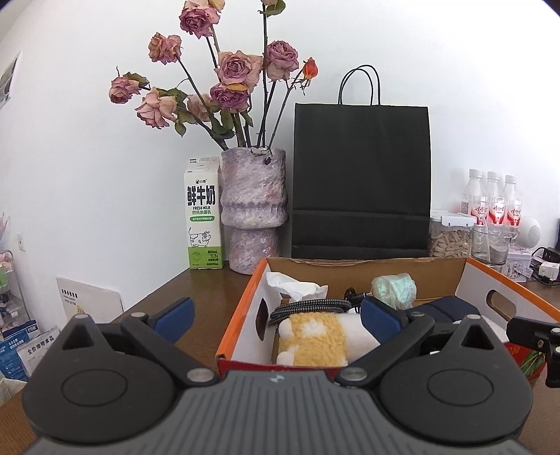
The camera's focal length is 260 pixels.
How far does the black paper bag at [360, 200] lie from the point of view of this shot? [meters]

0.445 meters

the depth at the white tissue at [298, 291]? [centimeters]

30.1 centimeters

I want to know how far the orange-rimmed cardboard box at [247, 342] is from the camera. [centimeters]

20.0 centimeters

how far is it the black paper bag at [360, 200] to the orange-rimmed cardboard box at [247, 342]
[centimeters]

33.4 centimeters

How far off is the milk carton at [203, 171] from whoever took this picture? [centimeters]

50.7 centimeters

